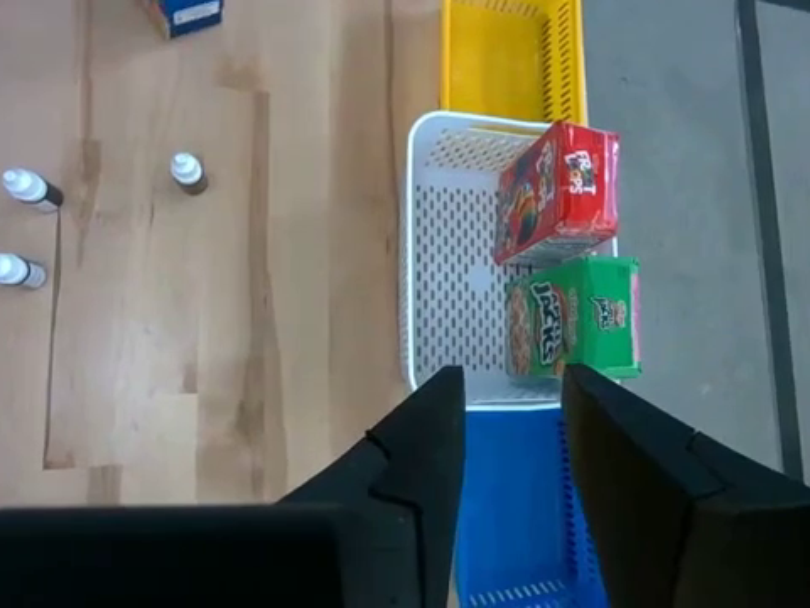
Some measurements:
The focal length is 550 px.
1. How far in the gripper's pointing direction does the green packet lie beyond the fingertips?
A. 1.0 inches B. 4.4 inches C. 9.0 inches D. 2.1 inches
C. 9.0 inches
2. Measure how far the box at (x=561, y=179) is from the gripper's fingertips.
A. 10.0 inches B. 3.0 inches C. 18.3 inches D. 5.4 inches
A. 10.0 inches
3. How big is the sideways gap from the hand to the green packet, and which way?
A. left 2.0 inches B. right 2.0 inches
B. right 2.0 inches
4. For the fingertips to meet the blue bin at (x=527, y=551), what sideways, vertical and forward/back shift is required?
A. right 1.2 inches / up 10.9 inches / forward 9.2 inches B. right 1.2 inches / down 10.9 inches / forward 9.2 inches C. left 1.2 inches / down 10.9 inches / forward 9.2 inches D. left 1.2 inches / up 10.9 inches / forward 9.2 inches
B. right 1.2 inches / down 10.9 inches / forward 9.2 inches
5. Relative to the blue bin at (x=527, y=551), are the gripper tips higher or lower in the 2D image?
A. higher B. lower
A. higher
